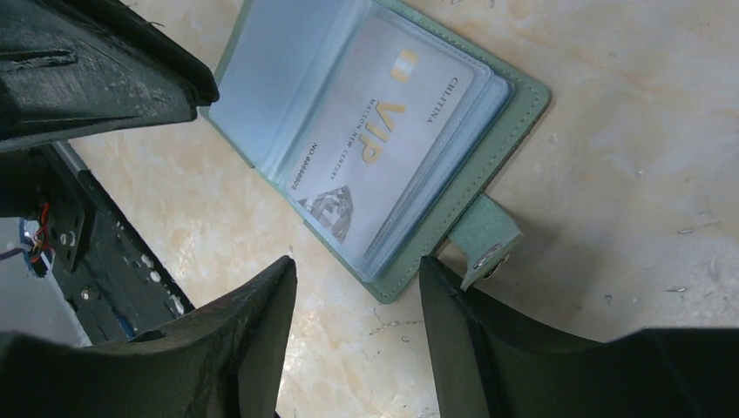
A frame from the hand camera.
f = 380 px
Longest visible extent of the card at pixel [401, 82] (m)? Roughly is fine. The length of the card at pixel [401, 82] is about 0.09 m.
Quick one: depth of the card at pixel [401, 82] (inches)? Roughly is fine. The range from the camera to the card at pixel [401, 82] is 6 in.
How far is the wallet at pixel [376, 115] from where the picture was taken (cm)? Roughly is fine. The z-distance from the camera to the wallet at pixel [376, 115] is 15 cm.
